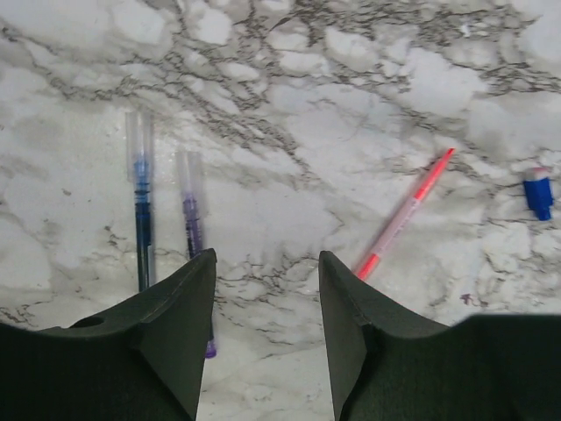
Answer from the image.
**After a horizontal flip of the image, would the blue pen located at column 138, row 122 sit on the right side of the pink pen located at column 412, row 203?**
yes

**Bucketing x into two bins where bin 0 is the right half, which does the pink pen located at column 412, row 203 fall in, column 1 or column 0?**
column 0

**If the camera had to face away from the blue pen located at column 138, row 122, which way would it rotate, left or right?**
right

